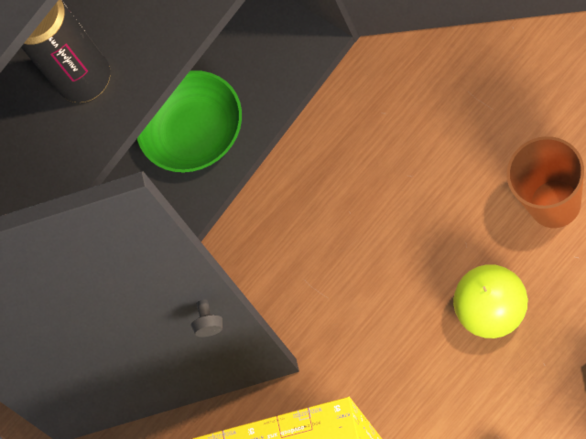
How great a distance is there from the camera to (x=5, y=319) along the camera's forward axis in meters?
1.646

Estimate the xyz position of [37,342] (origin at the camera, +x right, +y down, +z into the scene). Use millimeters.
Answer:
(-222, 107, 1708)

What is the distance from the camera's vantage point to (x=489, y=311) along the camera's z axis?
184.9cm

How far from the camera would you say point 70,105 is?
179.9 centimetres

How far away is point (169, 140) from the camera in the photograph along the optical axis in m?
2.039

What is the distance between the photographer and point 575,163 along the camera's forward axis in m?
1.877

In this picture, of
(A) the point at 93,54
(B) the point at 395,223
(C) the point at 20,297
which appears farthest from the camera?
(B) the point at 395,223

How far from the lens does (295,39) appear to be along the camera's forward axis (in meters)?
2.050

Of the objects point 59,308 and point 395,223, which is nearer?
point 59,308

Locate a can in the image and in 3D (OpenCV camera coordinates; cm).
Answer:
(68, 56), at (-19.6, -14.3, 171.4)

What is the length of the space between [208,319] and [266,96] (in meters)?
0.410

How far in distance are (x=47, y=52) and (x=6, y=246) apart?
246 mm

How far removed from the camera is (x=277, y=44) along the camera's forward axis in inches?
80.83

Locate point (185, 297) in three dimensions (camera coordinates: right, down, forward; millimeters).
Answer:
(-93, 67, 1691)

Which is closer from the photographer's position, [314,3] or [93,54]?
[93,54]

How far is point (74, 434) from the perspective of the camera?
1954mm

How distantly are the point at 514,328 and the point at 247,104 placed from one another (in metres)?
0.379

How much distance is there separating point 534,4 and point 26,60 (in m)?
0.520
